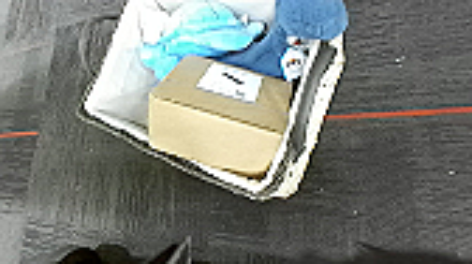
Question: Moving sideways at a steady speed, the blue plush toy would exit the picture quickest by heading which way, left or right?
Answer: Right.

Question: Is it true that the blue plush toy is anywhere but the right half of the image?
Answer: No.

